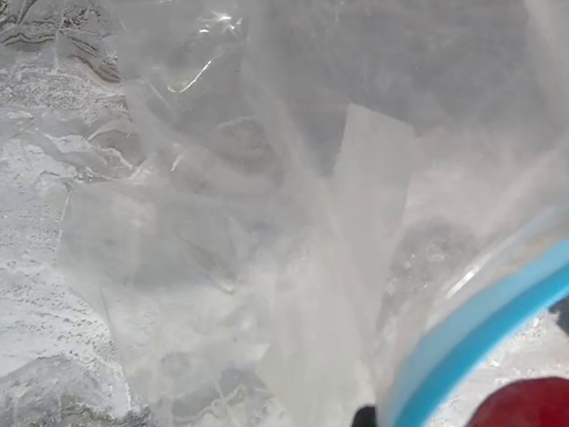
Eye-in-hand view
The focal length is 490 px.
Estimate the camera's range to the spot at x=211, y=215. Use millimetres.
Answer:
364
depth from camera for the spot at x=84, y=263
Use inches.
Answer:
14.7
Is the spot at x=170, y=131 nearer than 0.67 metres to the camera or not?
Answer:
Yes
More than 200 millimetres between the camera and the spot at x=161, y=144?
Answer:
Yes
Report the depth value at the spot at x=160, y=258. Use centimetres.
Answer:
36.6
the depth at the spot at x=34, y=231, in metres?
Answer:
0.378
